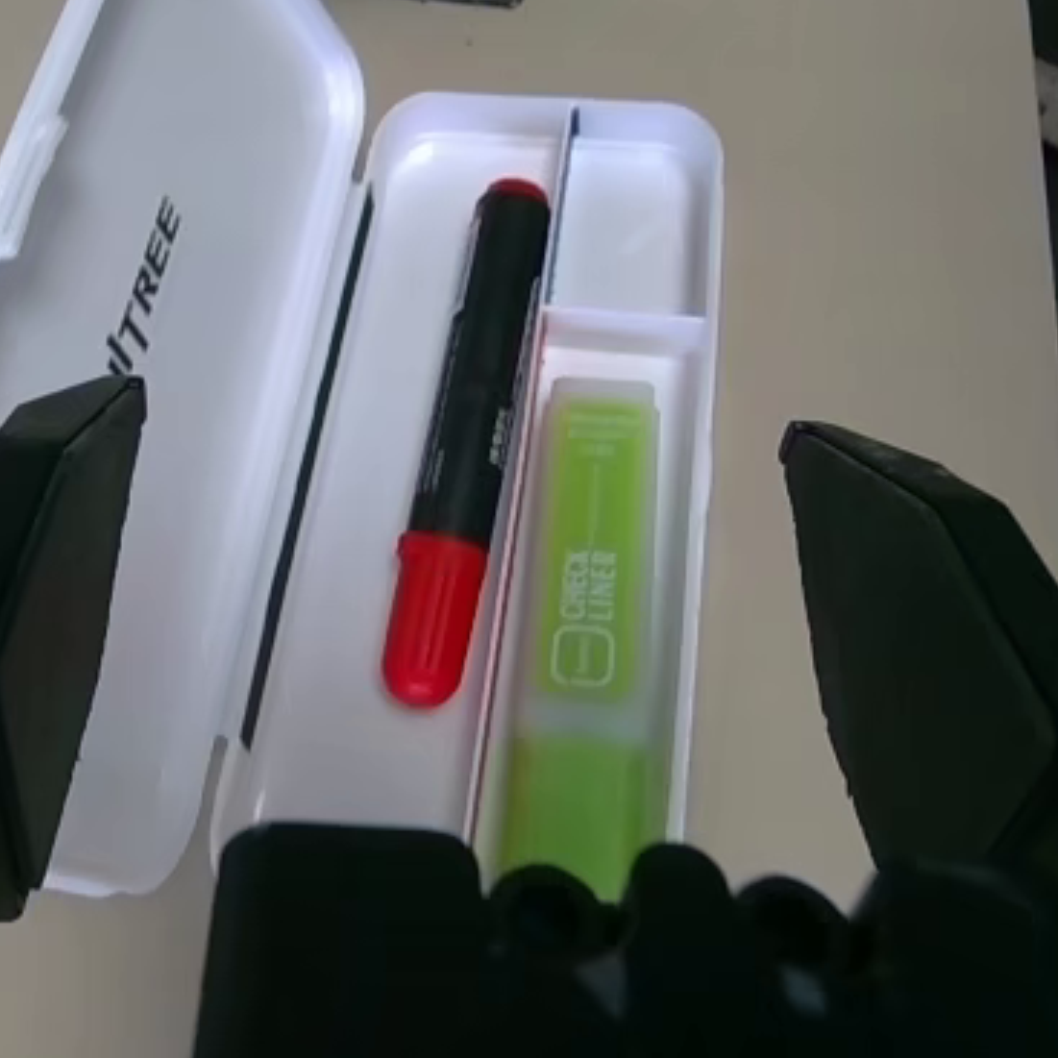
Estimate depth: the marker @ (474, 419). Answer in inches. 9.7
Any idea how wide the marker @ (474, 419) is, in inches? 0.7
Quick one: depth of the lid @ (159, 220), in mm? 230
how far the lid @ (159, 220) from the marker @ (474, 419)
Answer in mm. 78
